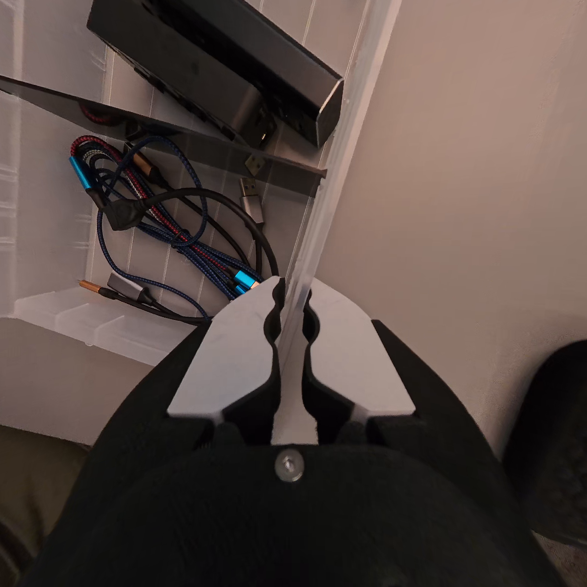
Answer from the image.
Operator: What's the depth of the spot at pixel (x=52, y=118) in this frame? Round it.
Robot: about 7in
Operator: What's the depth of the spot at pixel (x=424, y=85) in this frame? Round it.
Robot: about 7in
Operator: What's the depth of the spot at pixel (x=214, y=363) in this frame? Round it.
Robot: about 3in
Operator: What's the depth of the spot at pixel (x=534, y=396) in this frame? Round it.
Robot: about 8in
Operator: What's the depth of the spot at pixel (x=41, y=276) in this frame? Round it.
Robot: about 8in
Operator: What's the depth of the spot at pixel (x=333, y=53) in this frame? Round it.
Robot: about 7in
